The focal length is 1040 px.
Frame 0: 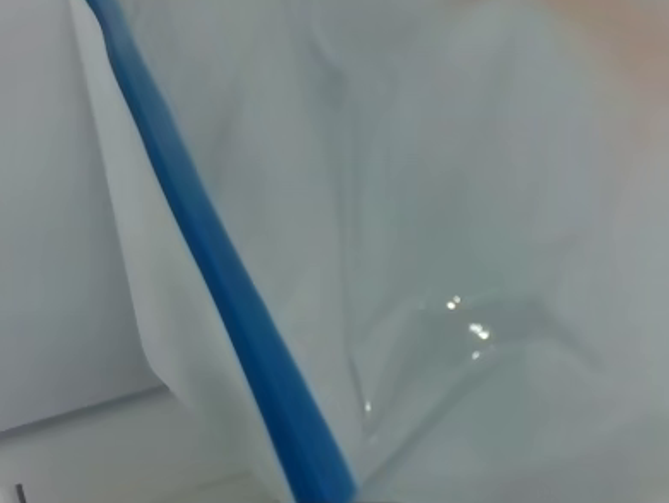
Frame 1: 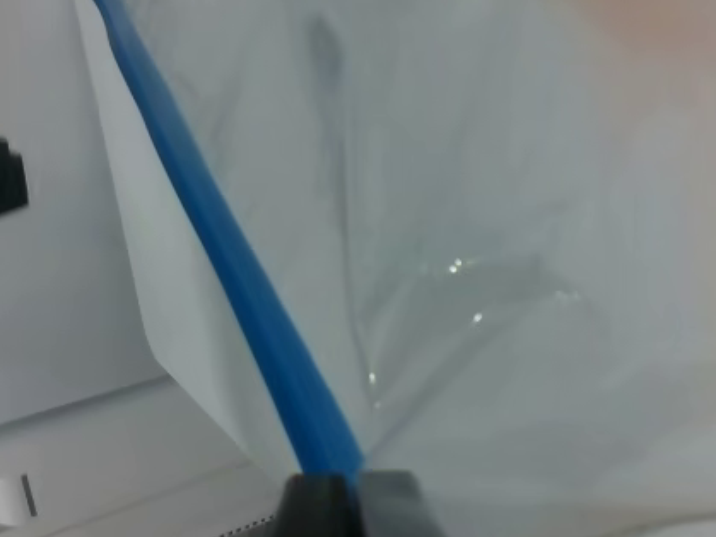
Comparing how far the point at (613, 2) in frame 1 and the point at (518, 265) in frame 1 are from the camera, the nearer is the point at (613, 2) in frame 1.
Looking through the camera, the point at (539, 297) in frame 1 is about 31.7 cm away.
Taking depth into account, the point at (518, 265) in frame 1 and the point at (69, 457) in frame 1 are 111.7 cm apart.
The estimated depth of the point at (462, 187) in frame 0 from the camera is 33.3 cm.
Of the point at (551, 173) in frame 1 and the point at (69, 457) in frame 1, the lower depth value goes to the point at (551, 173) in frame 1.
